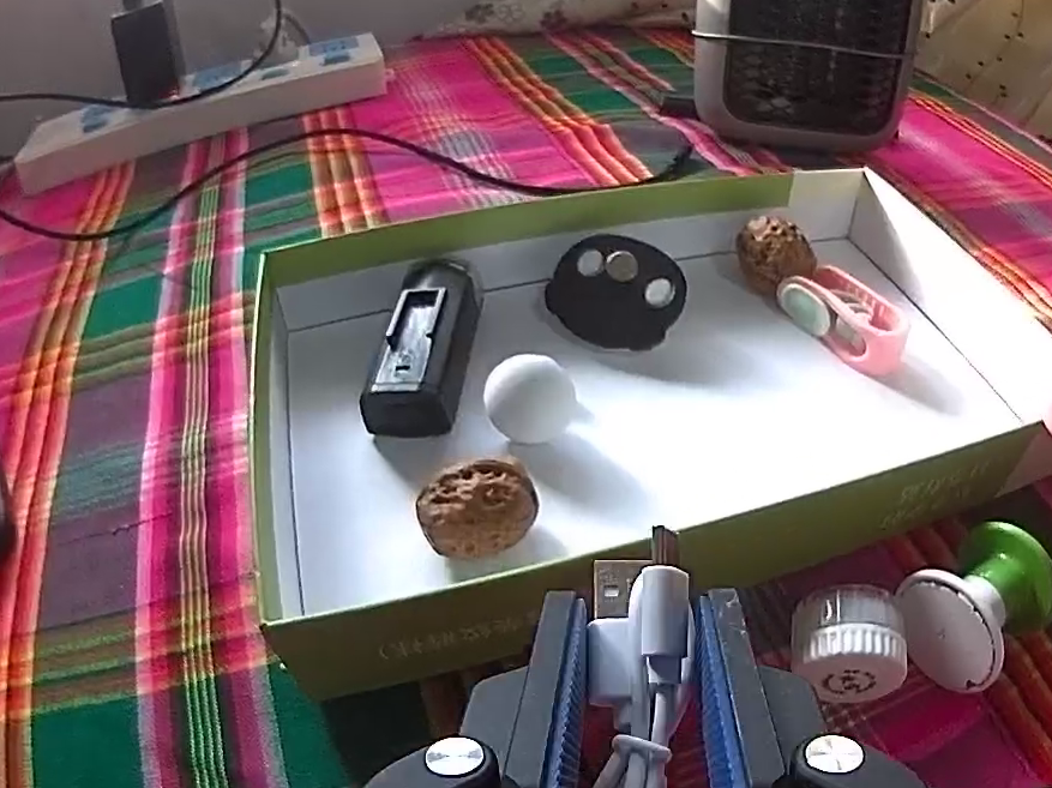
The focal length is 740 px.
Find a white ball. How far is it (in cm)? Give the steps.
Position in the image: (528, 391)
Edge pixels: (484, 398), (576, 398)
Apparent span = 576 - 484 = 92 px
Physical span ~ 2.6 cm
Depth = focal length * physical span / apparent span = 740 * 2.6 / 92 = 20.9 cm
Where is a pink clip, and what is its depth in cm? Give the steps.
Position in the image: (828, 305)
Edge pixels: (797, 277), (902, 359)
Apparent span = sqrt((902 - 797)**2 + (359 - 277)**2) = 133 px
Physical span ~ 4.7 cm
Depth = focal length * physical span / apparent span = 740 * 4.7 / 133 = 26.2 cm
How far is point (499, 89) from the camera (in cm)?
42.6
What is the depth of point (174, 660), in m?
0.16
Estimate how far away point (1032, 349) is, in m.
0.23
